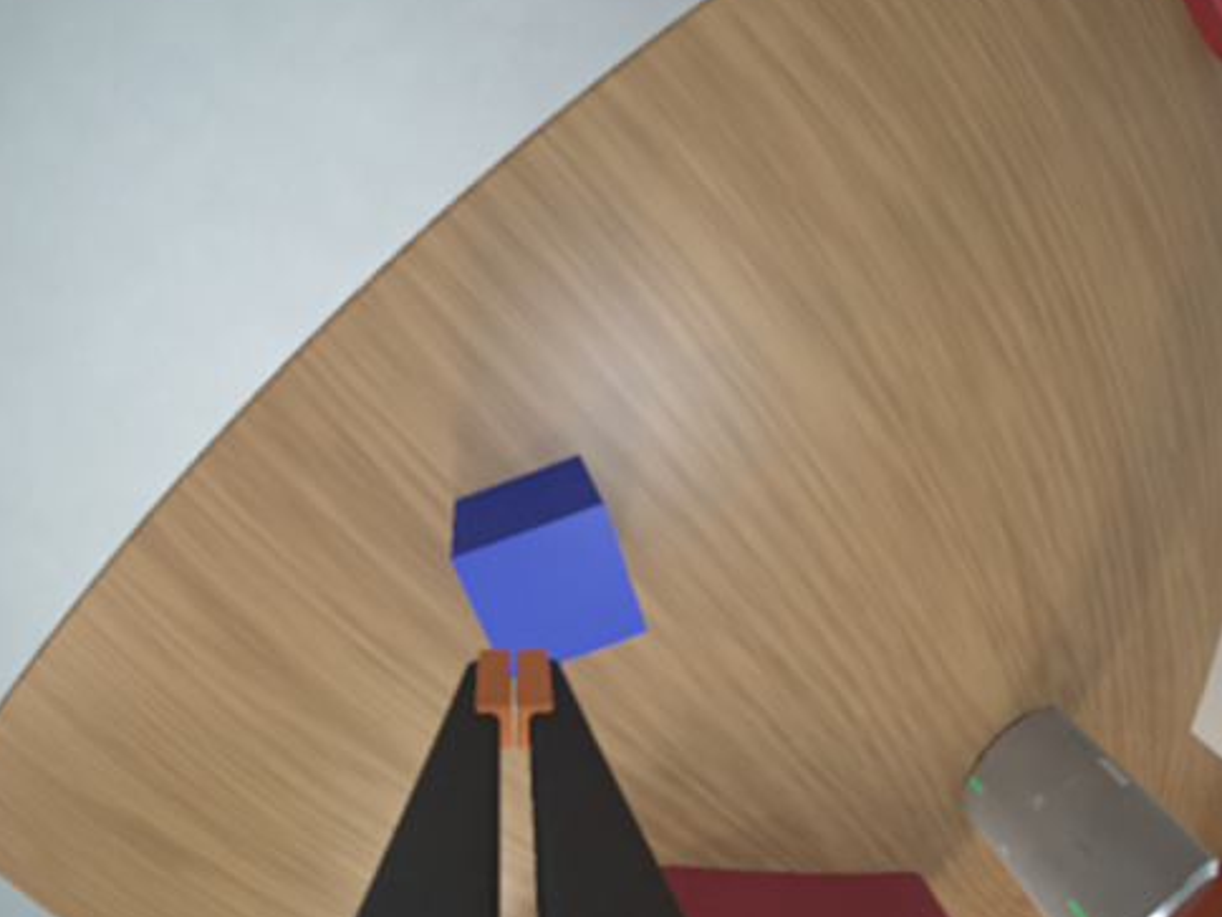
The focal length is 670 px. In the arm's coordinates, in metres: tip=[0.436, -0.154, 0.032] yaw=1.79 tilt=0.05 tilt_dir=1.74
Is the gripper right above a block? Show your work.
Block: pixel (544, 564)
Where the gripper would land: (506, 598)
Gap right in the image ≈ 0.008 m
Gap up in the image ≈ 0.008 m
Image right, in the arm's axes = (cos(yaw), sin(yaw)) = (cos(1.79), sin(1.79)) = (-0.217, 0.976)
Image up, in the arm's axes = (-sin(yaw), cos(yaw)) = (-0.976, -0.217)
Move = gap right * image right + gap up * image up = 0.008 * (-0.217, 0.976) + 0.008 * (-0.976, -0.217) = (-0.010, 0.006) m
Goal = tip + move = (0.436, -0.154) + (-0.010, 0.006) = (0.426, -0.148) m
Length of the move = sqrt((-0.010)^2 + 0.006^2) = 0.012 m
Lined up (within 0.02 m)? 0.012 < 0.02, so yes
